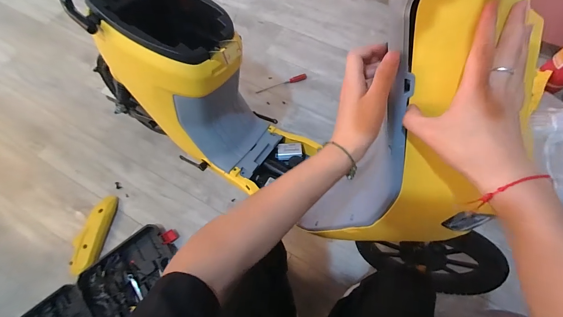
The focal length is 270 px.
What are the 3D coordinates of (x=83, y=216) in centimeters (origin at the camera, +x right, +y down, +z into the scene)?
(-78.5, 22.8, 105.5)

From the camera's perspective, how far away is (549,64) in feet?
3.736

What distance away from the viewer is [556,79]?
111.6 centimetres

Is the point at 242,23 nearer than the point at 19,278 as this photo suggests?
No

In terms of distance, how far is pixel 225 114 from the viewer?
2.518 ft

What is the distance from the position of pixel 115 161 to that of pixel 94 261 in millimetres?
408

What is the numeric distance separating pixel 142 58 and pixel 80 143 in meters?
0.889

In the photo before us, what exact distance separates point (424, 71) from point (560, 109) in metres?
1.240

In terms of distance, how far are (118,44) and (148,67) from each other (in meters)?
0.087

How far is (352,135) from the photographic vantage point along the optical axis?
0.302 metres

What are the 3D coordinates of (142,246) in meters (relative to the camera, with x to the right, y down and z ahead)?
(-0.512, 0.325, 0.981)

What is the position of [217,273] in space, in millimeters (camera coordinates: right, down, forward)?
(-69, 124, 287)

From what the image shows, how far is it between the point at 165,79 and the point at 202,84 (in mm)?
85

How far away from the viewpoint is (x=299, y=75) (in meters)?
1.256

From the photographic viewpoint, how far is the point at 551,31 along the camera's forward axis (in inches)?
54.41

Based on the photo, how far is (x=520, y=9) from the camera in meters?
0.250

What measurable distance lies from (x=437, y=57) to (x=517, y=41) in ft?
0.219

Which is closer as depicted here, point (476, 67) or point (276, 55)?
point (476, 67)

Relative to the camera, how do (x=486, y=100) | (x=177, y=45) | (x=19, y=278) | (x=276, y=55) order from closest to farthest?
(x=486, y=100), (x=177, y=45), (x=19, y=278), (x=276, y=55)

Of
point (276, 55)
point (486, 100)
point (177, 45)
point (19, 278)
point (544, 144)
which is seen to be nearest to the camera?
point (486, 100)

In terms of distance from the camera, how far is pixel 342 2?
1392 millimetres

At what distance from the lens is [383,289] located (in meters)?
0.590

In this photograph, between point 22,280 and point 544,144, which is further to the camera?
point 544,144
